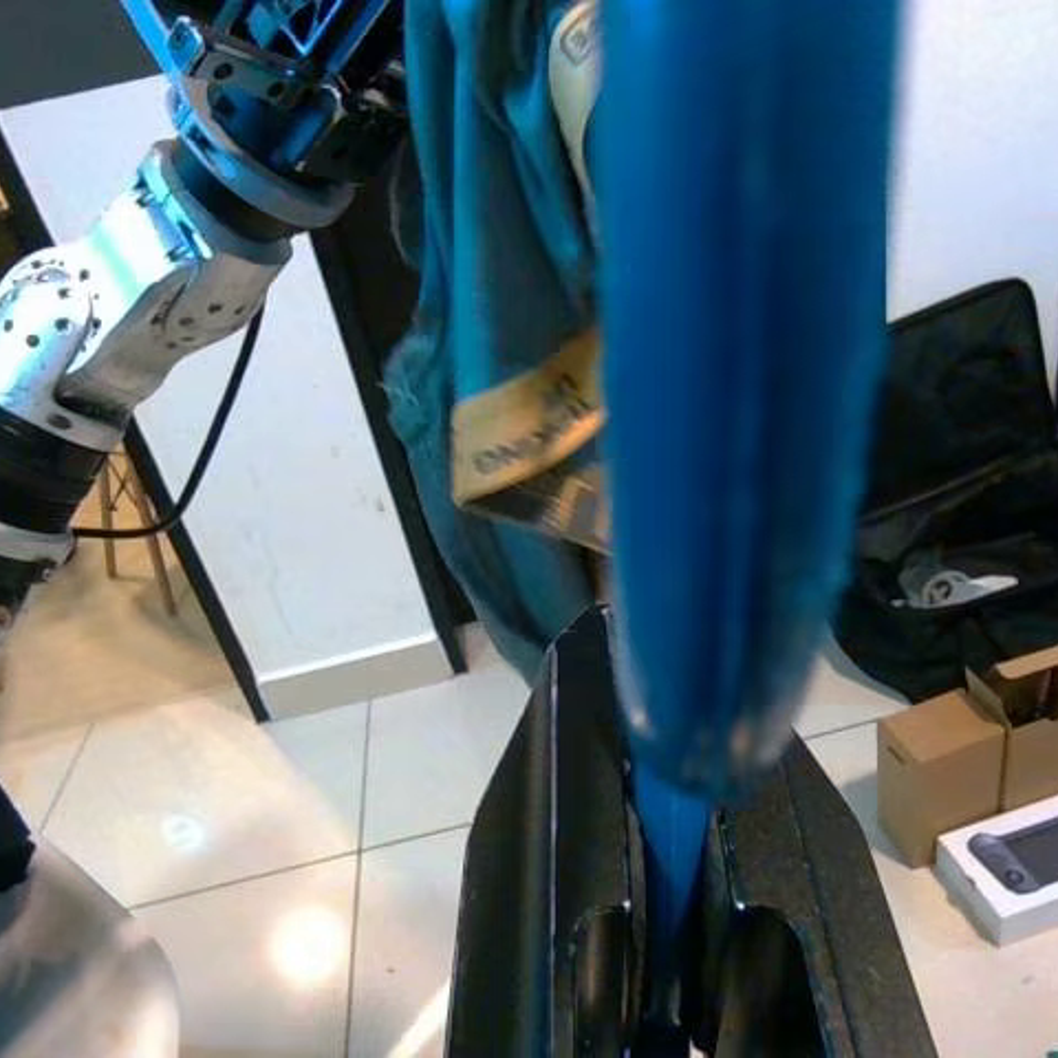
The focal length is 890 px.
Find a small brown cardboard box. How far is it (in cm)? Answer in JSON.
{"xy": [940, 750], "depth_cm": 98.0}
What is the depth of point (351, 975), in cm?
109.3
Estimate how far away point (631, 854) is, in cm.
6.8
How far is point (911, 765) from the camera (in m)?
0.991
